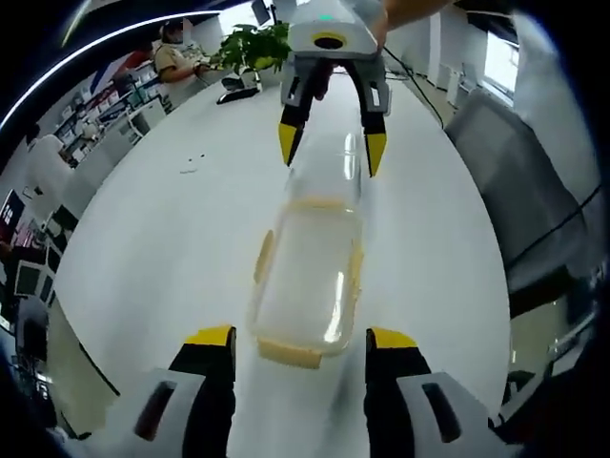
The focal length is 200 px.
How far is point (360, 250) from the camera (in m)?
0.23
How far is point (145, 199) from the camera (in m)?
0.35
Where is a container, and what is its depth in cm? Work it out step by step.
Position in the image: (310, 260)
Edge pixels: (264, 242), (362, 256)
Size in the image = sqrt((362 - 264)^2 + (256 - 242)^2) = 99 px
Actual size: about 11.3 cm
Distance from the camera = focal length * actual size / size in the image = 200 * 11.3 / 99 = 22.8 cm
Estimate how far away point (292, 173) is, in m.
0.32
